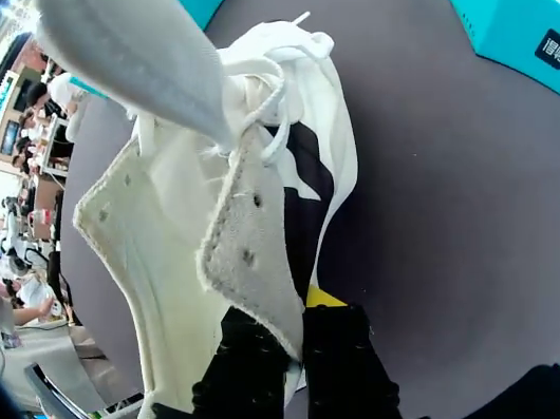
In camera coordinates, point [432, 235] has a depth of 15 centimeters.
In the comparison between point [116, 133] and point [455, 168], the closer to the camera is point [455, 168].
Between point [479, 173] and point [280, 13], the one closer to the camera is point [479, 173].
